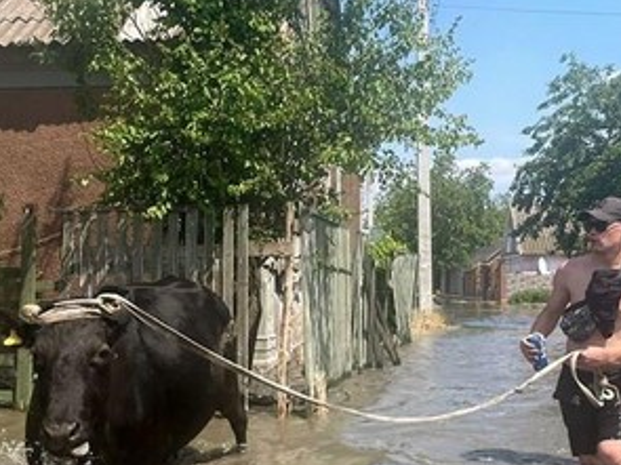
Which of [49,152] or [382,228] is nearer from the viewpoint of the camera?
[49,152]

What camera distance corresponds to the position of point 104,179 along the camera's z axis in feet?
38.3

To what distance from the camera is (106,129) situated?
1106 centimetres

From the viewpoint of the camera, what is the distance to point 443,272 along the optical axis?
74278 mm

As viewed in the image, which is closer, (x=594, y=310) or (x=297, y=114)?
(x=594, y=310)

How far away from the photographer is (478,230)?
64.6m

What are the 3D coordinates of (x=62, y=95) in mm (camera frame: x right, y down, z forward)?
(-3052, -1683, 14157)

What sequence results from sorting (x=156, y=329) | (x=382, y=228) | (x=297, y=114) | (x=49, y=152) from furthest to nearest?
(x=382, y=228) > (x=49, y=152) > (x=297, y=114) > (x=156, y=329)

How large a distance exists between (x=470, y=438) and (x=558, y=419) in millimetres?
1719

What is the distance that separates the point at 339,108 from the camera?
1132 cm

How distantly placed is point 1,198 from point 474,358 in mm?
9569

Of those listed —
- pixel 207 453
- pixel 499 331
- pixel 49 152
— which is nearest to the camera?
pixel 207 453

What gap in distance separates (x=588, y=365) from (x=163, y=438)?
8.76ft

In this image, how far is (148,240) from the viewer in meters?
10.9

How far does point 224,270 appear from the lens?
34.2ft

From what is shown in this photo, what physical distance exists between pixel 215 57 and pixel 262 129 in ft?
2.70

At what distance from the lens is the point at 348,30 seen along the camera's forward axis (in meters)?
11.7

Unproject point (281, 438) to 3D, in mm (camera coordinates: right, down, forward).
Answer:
(-246, 1727, 9540)

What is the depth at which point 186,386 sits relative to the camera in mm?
7354

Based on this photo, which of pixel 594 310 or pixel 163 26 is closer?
pixel 594 310

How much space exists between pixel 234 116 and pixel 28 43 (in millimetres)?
4341

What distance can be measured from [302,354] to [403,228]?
47822 mm

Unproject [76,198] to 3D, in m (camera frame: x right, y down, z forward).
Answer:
(-2.82, -0.41, 13.89)
